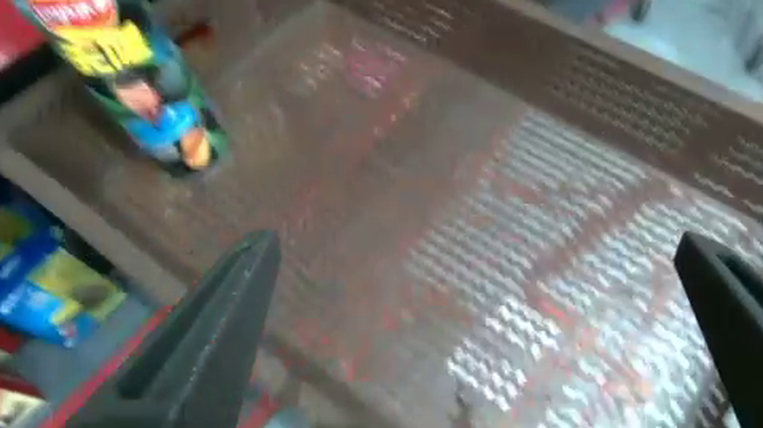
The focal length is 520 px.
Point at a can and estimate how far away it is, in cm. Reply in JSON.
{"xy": [88, 8], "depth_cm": 29.3}
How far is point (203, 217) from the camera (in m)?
0.408
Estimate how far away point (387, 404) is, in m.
0.349
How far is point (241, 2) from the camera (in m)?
0.465
